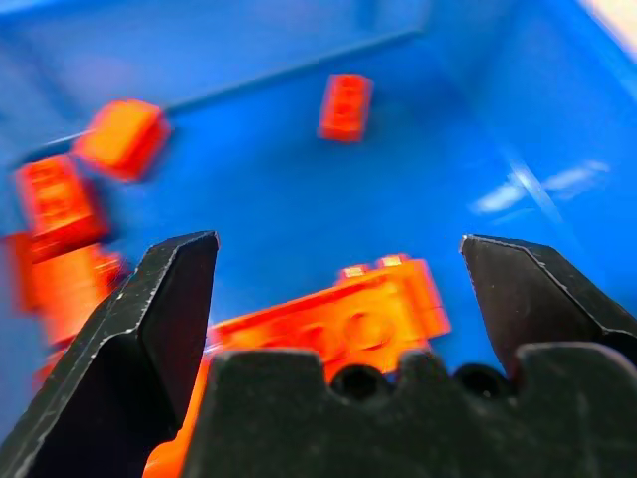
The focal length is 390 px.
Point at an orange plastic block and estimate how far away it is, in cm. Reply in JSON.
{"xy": [348, 95], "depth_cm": 17.4}
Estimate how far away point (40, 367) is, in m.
0.132
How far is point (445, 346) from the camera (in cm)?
14.0
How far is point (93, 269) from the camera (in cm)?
13.6
